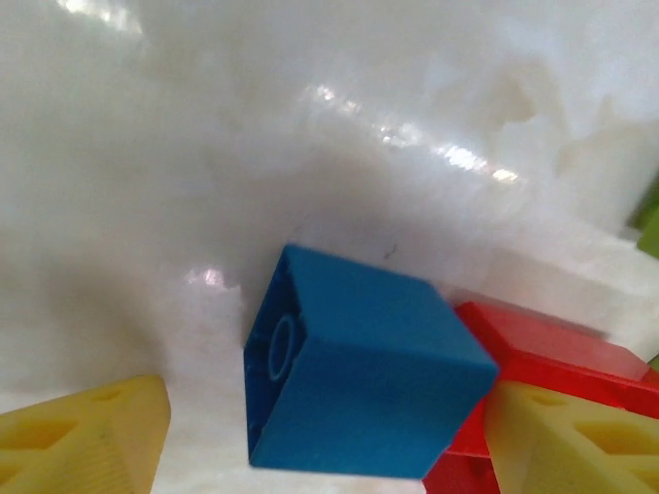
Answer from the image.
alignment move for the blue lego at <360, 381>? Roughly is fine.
Right by 1 centimeter / up by 2 centimeters
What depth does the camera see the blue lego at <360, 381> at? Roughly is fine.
7 centimeters
